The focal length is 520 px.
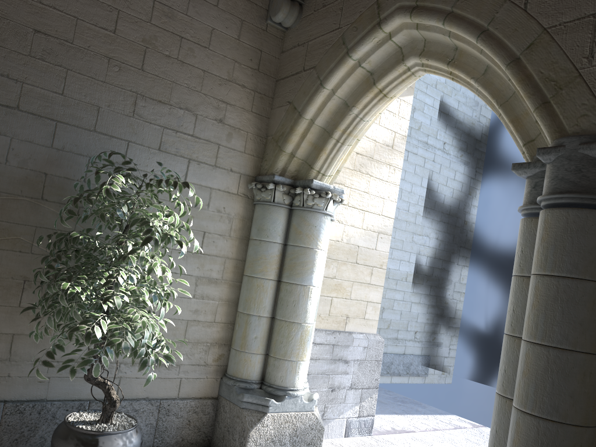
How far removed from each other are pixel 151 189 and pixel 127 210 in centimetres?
37

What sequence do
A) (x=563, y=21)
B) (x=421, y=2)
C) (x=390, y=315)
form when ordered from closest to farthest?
1. (x=563, y=21)
2. (x=421, y=2)
3. (x=390, y=315)

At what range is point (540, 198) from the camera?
71.3 inches

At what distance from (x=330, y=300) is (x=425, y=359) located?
1155 mm

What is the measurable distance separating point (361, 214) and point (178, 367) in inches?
68.6

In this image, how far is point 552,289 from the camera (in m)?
1.71

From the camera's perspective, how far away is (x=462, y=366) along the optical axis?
4.07 meters

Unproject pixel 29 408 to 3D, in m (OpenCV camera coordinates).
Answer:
(-1.35, 0.81, 2.59)

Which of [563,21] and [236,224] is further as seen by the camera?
[236,224]

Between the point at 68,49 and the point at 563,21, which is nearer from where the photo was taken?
the point at 563,21

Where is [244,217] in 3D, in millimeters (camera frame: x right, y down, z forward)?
(-344, -189, 3295)

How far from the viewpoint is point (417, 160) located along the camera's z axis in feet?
23.4

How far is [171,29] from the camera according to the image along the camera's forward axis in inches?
116

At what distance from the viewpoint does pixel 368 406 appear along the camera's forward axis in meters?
4.02

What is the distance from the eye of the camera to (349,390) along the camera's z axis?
3.89 m

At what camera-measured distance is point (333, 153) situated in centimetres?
313

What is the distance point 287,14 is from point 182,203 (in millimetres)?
1414

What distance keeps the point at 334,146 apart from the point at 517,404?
72.5 inches

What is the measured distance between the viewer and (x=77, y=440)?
7.42 feet

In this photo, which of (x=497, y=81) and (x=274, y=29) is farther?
(x=274, y=29)

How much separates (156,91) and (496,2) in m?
1.80

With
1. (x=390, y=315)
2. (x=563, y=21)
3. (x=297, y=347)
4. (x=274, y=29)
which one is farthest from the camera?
(x=390, y=315)

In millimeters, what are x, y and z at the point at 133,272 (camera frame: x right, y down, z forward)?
(-866, 133, 2716)
